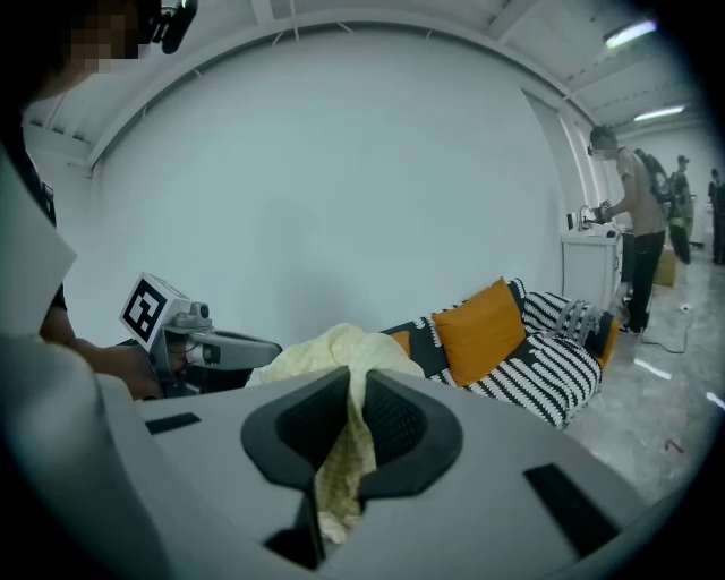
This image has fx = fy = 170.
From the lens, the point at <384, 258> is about 0.807 m away.
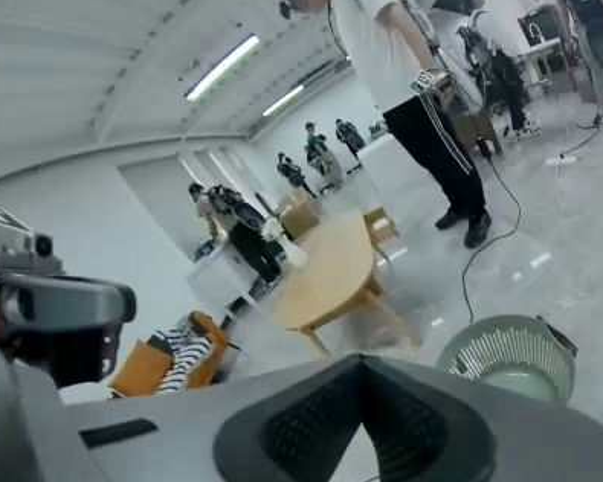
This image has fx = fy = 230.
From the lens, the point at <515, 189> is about 1.132 m away.
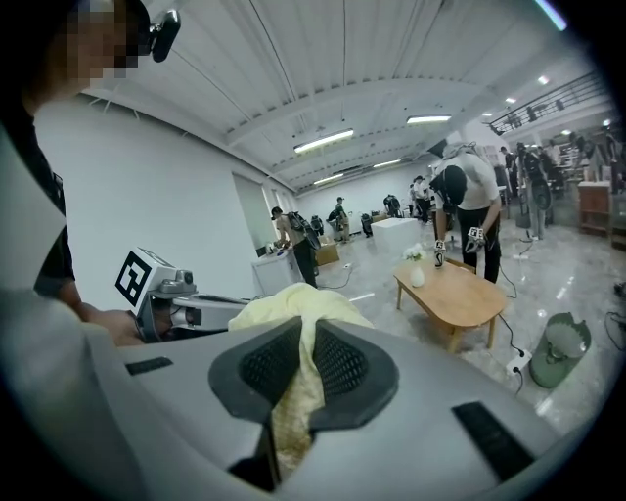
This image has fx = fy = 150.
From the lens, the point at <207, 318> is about 0.139 m away.
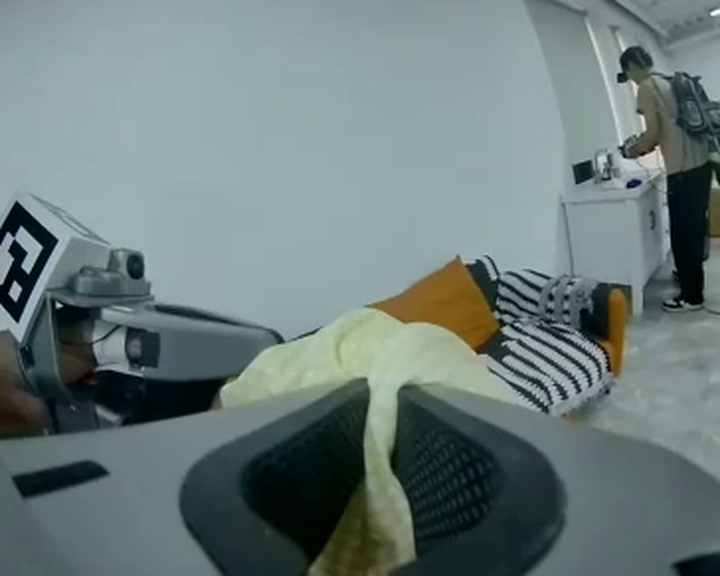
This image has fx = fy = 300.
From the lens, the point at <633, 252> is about 1.356 m away.
